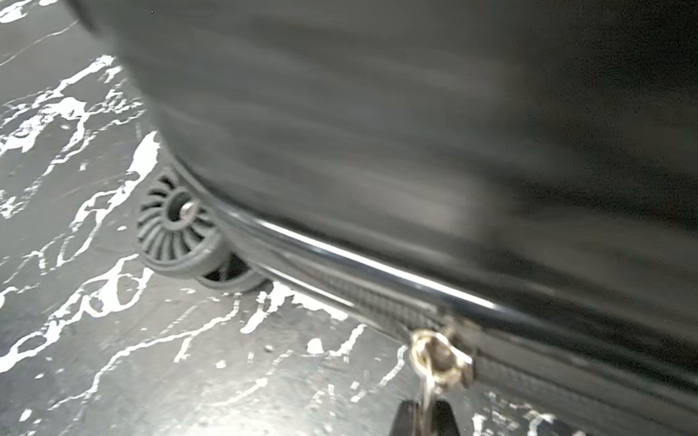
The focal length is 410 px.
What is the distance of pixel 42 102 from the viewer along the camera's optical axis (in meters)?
0.320

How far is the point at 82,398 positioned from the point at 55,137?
0.161m

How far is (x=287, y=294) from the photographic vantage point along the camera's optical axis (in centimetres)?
20.9

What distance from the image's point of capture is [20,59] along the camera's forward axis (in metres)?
0.348

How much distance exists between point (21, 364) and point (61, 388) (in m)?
0.027

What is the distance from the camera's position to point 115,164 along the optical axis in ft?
0.902

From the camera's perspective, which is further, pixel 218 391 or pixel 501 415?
pixel 218 391

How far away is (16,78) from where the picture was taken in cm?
33.9

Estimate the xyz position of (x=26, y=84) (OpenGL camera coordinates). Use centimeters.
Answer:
(-21.9, 8.9, -33.3)

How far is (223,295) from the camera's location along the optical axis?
218 millimetres

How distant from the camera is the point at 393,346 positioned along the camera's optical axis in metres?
0.184

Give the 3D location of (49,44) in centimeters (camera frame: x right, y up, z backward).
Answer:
(-21.7, 12.3, -35.0)

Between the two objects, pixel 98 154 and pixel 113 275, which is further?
pixel 98 154

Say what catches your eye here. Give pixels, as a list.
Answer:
- spoked wheel (179, 232)
- zip band (623, 398)
- brass zip slider (441, 355)

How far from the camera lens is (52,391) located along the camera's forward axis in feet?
0.732

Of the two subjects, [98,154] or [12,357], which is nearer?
[12,357]

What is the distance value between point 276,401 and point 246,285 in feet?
0.171

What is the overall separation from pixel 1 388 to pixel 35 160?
0.128m
